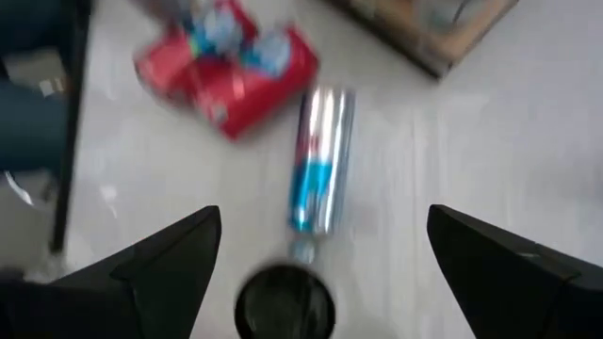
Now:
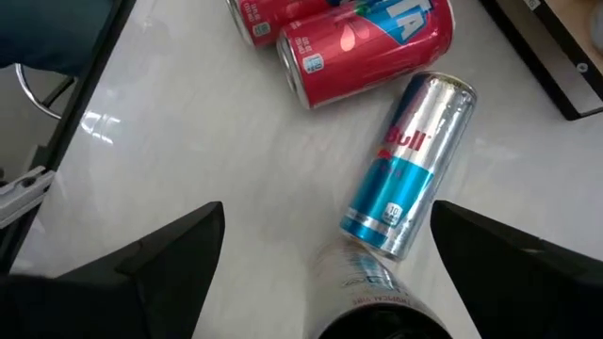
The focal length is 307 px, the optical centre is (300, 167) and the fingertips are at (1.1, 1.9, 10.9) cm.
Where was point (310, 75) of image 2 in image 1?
[221, 122]
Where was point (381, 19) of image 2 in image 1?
[257, 67]
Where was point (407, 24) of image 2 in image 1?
[277, 63]
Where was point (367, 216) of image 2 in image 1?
[299, 209]
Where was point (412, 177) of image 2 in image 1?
[322, 171]
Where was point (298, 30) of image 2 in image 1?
[202, 92]
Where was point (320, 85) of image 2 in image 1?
[233, 125]
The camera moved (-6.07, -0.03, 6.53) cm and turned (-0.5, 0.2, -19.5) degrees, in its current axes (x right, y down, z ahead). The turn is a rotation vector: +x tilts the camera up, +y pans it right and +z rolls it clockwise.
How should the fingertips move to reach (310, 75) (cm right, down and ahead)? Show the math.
Match in image 1: (221, 122)
Lens distortion: small
Corrected for the turn = (221, 122) rotated by (0.5, -0.2, 19.5) degrees = (240, 95)
Shift in x = 240 - 310 = -70 px
Pixels from centre = 240 - 300 = -60 px
Depth = (focal length * move right - pixels from centre * move ahead) / shift = (307 * (-6.07) - (-60) * 6.53) / (-70) = (-1863.49 - (-391.8)) / (-70) = -1471.69 / (-70) = 21.0 cm
Right of the camera = (x - centre x) * depth / focal length = (310 - 300) * 21.0 / 307 = 0.7 cm
Down from the camera = (y - centre y) * depth / focal length = (75 - 167) * 21.0 / 307 = -6.3 cm
Offset = (right, down, depth) - fingertips = (0.7, -6.3, 21.0) - (1.1, 1.9, 10.9) = (-0.4, -8.2, 10.1) cm
Is that point where the fingertips would close? no
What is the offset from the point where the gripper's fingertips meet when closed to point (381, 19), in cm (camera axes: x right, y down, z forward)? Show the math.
Match in image 1: (257, 67)
Lens distortion: small
Corrected for the turn = (257, 67) rotated by (0.5, -0.2, 19.5) degrees = (292, 55)
Shift in x = 292 - 381 = -89 px
Pixels from centre = 292 - 300 = -8 px
Depth = (focal length * move right - pixels from centre * move ahead) / shift = (307 * (-6.07) - (-8) * 6.53) / (-89) = (-1863.49 - (-52.24)) / (-89) = -1811.25 / (-89) = 20.4 cm
Right of the camera = (x - centre x) * depth / focal length = (381 - 300) * 20.4 / 307 = 5.4 cm
Down from the camera = (y - centre y) * depth / focal length = (19 - 167) * 20.4 / 307 = -9.8 cm
Offset = (right, down, depth) - fingertips = (5.4, -9.8, 20.4) - (1.1, 1.9, 10.9) = (4.3, -11.7, 9.5) cm
Is that point where the fingertips would close? no
